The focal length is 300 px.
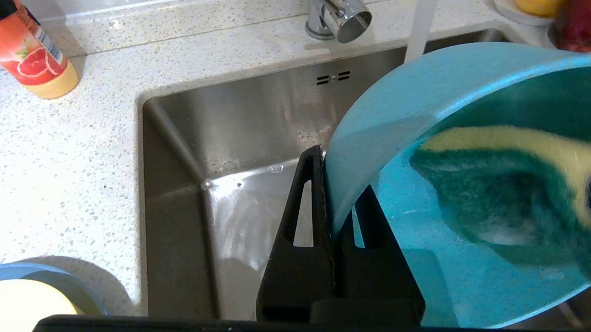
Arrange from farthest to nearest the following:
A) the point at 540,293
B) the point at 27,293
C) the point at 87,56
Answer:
1. the point at 87,56
2. the point at 27,293
3. the point at 540,293

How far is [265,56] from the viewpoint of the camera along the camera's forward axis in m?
0.411

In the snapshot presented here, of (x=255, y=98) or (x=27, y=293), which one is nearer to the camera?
(x=27, y=293)

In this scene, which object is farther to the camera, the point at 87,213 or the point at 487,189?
the point at 87,213

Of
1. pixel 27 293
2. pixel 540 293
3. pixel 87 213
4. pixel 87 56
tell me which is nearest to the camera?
pixel 540 293

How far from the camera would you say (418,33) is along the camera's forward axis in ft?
0.687

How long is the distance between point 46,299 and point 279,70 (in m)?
0.329

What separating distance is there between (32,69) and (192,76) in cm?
17.1

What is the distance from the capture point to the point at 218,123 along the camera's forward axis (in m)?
0.437

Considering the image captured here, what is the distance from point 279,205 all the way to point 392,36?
1.018ft

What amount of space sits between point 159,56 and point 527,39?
506 mm

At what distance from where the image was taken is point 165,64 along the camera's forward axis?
402 mm

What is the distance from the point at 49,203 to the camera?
11.48 inches

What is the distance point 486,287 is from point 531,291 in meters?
0.017

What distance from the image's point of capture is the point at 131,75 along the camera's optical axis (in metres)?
0.391

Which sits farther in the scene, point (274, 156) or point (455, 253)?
point (274, 156)

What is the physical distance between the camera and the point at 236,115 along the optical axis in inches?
17.10

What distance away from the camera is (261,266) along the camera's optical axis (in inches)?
17.82

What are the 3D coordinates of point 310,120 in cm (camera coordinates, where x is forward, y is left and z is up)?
(47.9, -2.4, 7.9)

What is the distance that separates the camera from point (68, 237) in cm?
27.3

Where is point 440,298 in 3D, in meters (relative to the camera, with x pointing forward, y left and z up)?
(0.149, -0.072, -0.065)

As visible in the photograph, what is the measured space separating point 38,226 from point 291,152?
35.0 cm

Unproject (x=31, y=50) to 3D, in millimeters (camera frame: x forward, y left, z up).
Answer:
(321, 287, 130)
